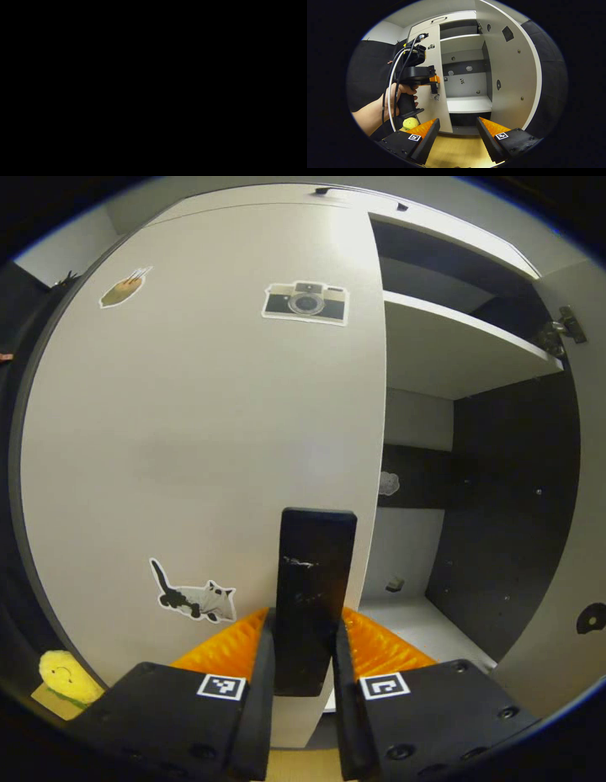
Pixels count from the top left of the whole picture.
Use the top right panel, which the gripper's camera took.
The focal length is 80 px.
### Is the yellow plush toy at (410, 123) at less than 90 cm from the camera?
Yes

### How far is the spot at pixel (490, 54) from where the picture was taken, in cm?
27.3 cm

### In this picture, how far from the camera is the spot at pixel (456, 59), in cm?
59.8 cm

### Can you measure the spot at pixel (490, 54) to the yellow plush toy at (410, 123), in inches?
34.3 in

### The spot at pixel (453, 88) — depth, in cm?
63.9 cm

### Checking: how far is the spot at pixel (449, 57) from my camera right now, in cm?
60.9 cm

